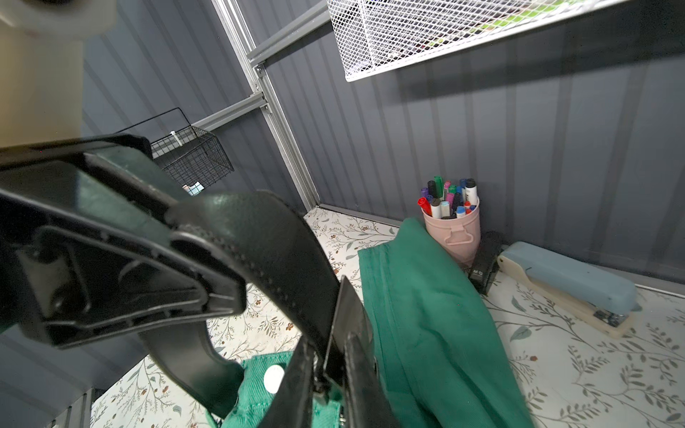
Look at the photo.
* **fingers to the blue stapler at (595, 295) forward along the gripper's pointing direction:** 16.0 cm
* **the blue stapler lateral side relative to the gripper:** right
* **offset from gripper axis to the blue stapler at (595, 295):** right 32.2 cm, down 13.1 cm
